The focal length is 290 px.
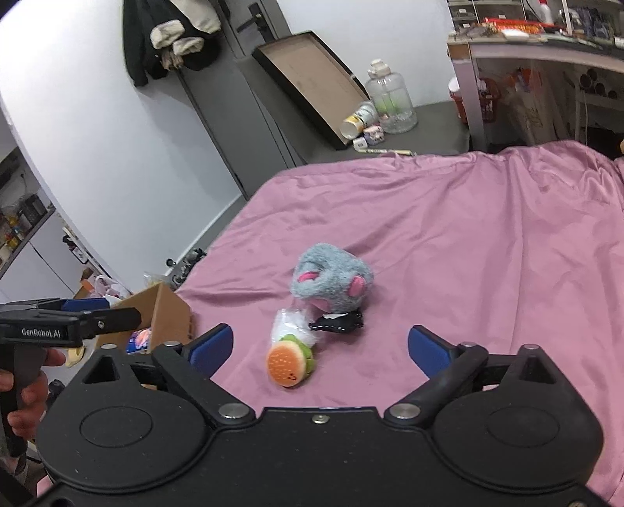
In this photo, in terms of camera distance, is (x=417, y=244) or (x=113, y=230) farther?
(x=113, y=230)

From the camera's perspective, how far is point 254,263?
0.508m

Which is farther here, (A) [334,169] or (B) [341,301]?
(A) [334,169]

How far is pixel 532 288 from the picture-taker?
26.9 centimetres

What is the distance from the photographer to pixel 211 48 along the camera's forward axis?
3.317ft

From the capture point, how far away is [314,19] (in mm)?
821

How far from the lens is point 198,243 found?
5.118 feet

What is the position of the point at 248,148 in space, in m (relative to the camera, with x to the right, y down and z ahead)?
(-0.395, -0.602, 1.505)

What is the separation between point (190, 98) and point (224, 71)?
344 mm

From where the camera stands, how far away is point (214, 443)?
46 mm

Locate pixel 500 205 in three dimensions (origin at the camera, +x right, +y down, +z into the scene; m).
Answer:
(0.263, -0.076, 0.363)

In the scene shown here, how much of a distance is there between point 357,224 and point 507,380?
1.378 ft

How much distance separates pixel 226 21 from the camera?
0.921 metres

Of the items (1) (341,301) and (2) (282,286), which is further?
(2) (282,286)

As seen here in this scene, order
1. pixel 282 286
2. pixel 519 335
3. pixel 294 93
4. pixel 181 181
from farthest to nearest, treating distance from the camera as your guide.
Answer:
1. pixel 181 181
2. pixel 294 93
3. pixel 282 286
4. pixel 519 335

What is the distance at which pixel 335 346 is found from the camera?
32.5 centimetres

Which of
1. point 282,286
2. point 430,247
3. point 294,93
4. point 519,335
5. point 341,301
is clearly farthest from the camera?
point 294,93

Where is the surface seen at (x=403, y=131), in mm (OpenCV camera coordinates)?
(246, -371, 777)

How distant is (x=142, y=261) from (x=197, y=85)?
38.85 inches

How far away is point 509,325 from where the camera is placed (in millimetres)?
234

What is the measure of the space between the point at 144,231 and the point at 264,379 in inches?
51.20

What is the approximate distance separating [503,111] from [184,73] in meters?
1.541

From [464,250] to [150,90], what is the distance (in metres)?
1.612
